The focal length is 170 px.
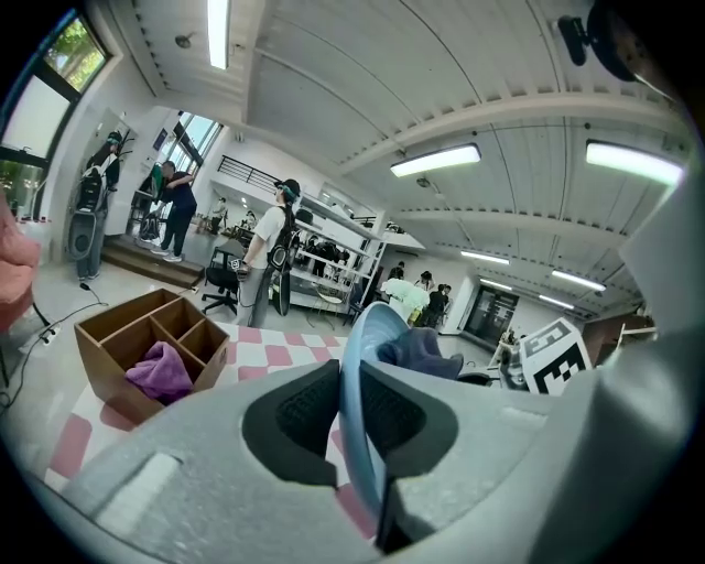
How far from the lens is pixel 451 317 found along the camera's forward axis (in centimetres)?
486.6

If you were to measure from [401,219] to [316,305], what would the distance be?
9.739ft

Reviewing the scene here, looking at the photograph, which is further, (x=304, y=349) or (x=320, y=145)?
(x=320, y=145)

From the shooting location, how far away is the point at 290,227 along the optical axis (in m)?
1.334

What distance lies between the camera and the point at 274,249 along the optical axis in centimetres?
129.2

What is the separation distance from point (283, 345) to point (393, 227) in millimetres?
5800

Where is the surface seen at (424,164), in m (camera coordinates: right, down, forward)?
(0.912, -1.370, 1.653)

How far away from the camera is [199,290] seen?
188.6 centimetres

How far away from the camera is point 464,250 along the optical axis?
3.837 metres

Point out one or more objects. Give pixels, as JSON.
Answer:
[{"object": "purple cloth", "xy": [159, 369]}]

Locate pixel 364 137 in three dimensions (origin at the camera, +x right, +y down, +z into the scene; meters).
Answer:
(0.236, -2.103, 2.013)

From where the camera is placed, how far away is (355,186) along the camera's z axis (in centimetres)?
327.6

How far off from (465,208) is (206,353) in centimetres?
384.9

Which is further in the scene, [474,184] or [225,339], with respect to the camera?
[474,184]

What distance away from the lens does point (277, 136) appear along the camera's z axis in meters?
2.239

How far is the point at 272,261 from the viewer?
129.9 cm

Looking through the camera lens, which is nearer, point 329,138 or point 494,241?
point 329,138

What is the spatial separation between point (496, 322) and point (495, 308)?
45.5cm
